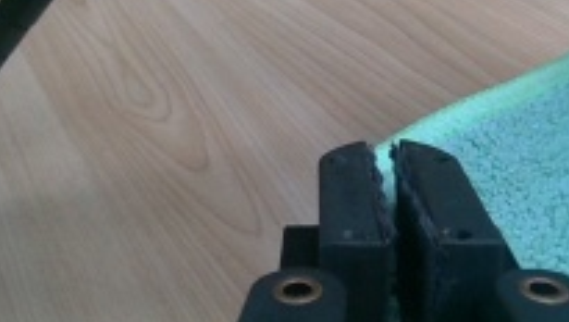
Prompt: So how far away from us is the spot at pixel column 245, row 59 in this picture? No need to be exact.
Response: 28 centimetres

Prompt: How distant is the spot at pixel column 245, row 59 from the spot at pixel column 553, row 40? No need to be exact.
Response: 14 centimetres

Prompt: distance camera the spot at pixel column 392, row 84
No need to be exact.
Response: 25 centimetres

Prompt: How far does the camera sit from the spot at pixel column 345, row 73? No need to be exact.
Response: 26 centimetres

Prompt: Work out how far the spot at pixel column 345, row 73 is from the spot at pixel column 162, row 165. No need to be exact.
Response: 9 centimetres

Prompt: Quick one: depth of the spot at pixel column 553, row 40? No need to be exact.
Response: 26 centimetres

